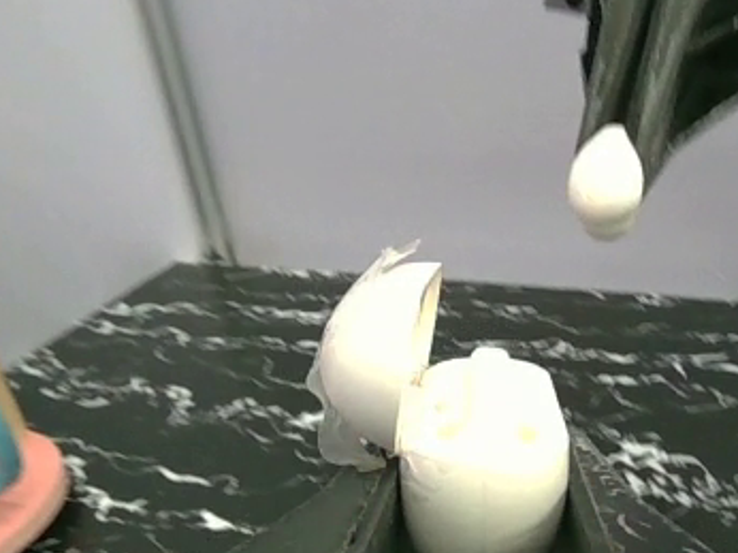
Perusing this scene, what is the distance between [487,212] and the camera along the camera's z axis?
2.937 feet

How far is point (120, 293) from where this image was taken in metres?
0.98

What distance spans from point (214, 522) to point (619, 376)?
0.33m

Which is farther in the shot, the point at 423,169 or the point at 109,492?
the point at 423,169

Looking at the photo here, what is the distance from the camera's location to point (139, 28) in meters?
0.98

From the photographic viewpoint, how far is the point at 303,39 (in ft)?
3.00

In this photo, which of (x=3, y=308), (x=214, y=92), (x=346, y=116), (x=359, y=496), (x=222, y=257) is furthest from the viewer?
(x=222, y=257)

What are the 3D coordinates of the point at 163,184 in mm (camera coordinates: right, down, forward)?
(-236, -105, 1030)

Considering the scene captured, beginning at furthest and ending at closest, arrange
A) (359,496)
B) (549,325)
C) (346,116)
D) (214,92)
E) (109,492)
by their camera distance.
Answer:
1. (214,92)
2. (346,116)
3. (549,325)
4. (109,492)
5. (359,496)

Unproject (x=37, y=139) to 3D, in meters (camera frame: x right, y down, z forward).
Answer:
(-0.319, -0.131, 0.877)

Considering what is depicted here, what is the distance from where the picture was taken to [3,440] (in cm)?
54.9

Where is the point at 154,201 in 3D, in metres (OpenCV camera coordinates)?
(-0.244, -0.084, 1.022)

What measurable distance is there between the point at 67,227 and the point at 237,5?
0.962ft

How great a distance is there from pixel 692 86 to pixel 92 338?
2.527 feet

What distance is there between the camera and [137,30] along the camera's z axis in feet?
3.21

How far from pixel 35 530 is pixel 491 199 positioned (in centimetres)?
53.1

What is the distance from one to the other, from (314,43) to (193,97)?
0.602ft

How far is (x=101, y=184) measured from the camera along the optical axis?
3.120 feet

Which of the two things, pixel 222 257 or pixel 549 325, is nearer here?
pixel 549 325

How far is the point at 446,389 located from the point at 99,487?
0.58m

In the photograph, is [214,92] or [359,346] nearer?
[359,346]

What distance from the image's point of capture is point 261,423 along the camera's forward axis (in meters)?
0.69

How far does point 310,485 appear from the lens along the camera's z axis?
0.60 metres
